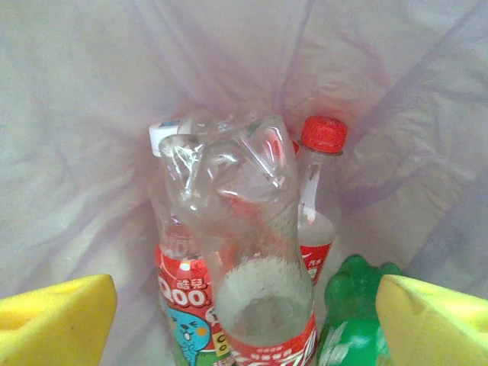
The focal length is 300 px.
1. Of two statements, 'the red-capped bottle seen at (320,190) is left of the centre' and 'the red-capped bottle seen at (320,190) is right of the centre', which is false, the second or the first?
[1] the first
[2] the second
1
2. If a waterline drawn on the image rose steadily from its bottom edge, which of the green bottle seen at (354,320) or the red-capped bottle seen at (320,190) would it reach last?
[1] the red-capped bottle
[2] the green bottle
1
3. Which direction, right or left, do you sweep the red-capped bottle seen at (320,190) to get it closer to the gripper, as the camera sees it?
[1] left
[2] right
1
